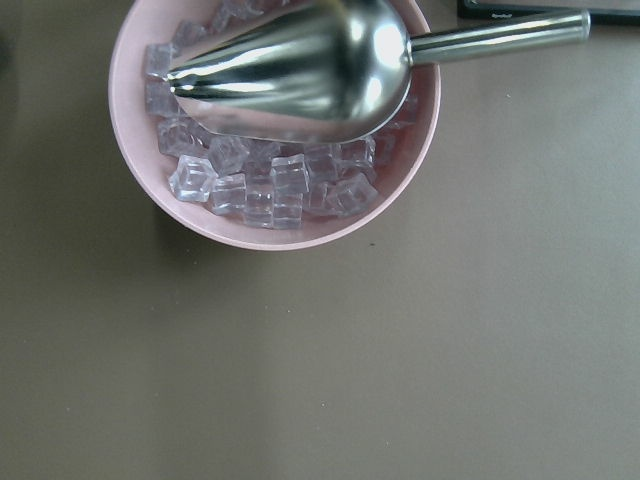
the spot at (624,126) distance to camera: 38 cm.
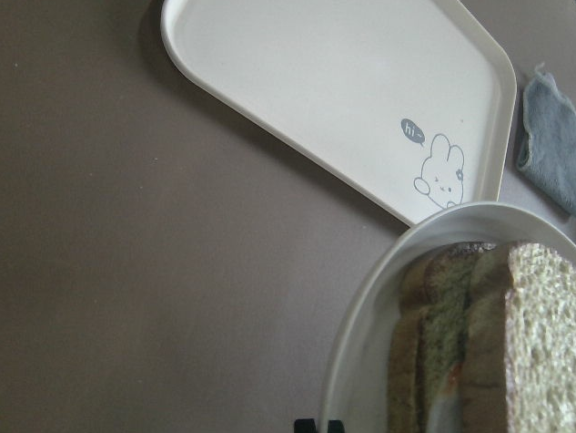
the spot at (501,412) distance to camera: 13 cm.
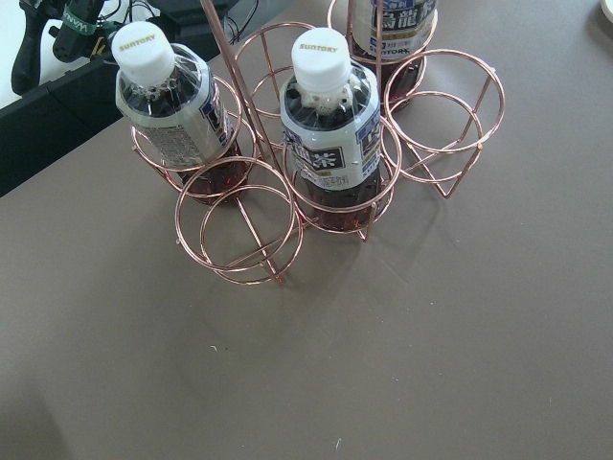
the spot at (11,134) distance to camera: 46 cm.
